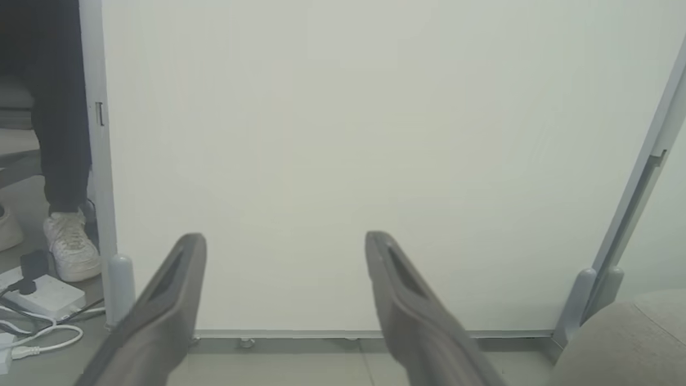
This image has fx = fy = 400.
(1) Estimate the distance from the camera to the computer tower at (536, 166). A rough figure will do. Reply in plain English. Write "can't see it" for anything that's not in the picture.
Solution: can't see it
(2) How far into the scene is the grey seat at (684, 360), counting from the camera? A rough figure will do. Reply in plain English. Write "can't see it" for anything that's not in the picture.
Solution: 20 inches or so.
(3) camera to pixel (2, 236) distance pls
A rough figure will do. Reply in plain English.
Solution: 40 inches or so.
